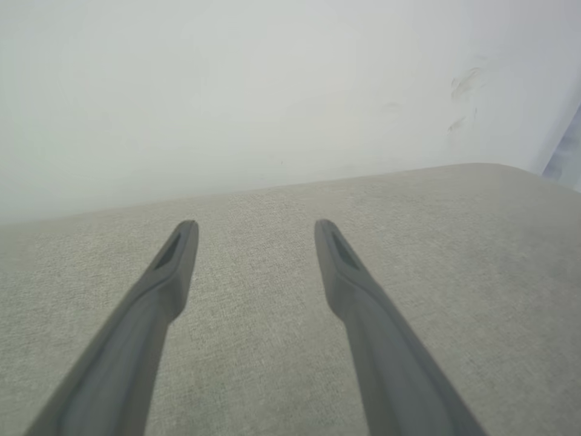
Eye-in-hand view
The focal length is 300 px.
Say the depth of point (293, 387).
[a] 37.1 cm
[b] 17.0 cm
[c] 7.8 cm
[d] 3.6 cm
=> b
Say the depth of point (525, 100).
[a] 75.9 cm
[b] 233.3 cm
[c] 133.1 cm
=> a
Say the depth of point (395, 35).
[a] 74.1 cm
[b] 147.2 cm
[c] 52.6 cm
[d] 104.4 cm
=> c
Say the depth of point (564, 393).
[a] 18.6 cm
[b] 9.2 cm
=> a
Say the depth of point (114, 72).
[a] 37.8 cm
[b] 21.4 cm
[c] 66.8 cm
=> a
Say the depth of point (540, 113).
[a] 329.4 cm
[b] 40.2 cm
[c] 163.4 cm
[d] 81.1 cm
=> d
